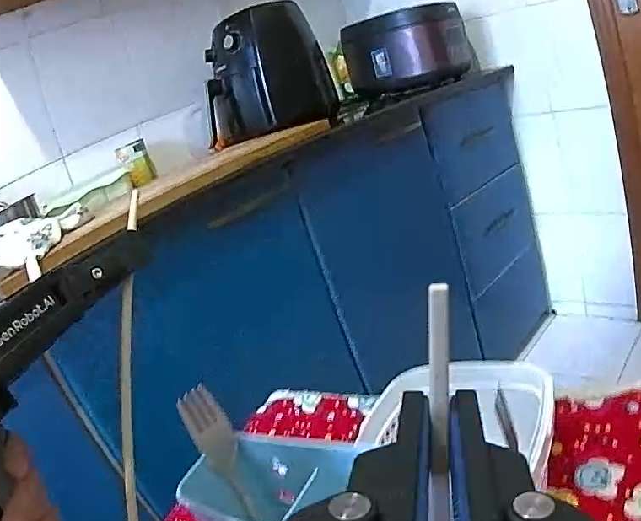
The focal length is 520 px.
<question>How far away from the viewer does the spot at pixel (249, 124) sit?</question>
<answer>105.6 cm, roughly.</answer>
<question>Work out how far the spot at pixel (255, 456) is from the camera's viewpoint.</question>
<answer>The camera is 30.6 cm from the spot at pixel (255, 456).</answer>
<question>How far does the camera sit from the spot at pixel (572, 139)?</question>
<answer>Depth: 122.8 cm.</answer>
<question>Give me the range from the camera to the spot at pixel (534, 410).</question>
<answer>Somewhere near 32.0 cm.</answer>
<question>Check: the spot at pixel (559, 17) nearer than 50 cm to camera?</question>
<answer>No.</answer>
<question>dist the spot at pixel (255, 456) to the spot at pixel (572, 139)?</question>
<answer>approx 124.1 cm</answer>
